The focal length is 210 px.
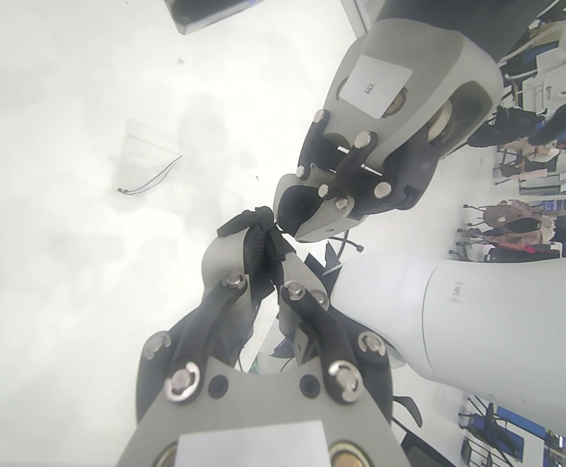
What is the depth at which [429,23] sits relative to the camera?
9.4 centimetres

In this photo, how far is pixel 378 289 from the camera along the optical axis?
45.5 cm

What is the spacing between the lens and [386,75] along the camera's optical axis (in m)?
0.109

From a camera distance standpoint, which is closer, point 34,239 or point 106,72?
point 34,239

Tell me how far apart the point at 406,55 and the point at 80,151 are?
1.118 feet

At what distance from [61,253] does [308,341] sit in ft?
1.048

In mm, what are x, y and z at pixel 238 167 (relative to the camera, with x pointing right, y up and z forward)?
(-83, 120, 383)

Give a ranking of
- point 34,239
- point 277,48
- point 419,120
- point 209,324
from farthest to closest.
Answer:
point 277,48, point 34,239, point 419,120, point 209,324

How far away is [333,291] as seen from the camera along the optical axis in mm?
534

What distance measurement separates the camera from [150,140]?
29.3 centimetres

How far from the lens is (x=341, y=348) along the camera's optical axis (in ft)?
0.224

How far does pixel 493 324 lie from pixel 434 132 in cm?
34.6

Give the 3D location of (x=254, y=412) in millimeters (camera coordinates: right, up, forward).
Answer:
(-8, -46, 54)

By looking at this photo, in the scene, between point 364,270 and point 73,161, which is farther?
point 364,270

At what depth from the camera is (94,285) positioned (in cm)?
25.9

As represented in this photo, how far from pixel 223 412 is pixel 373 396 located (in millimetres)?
42

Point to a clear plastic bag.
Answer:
(143, 146)

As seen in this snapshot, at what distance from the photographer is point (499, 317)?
0.315m
